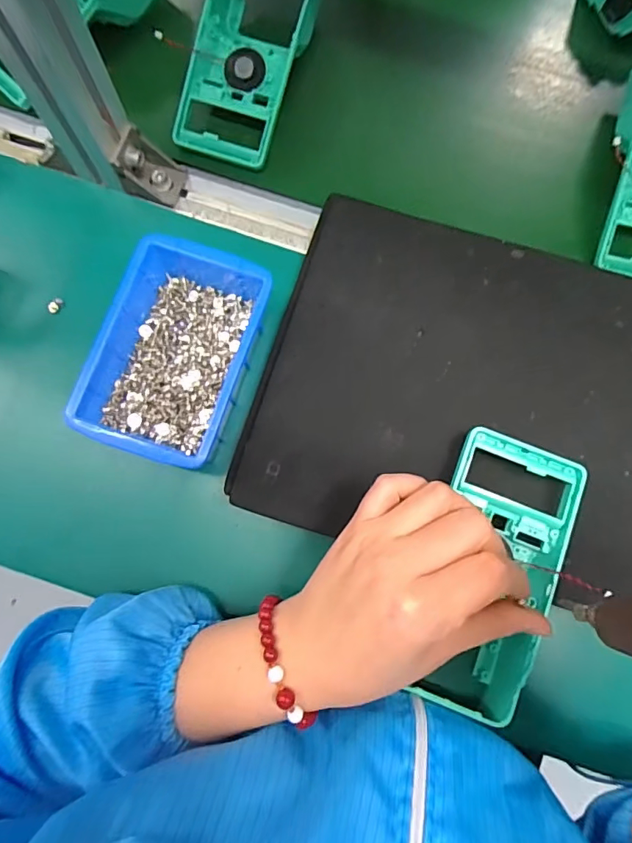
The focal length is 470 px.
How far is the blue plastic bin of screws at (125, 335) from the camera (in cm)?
34.5
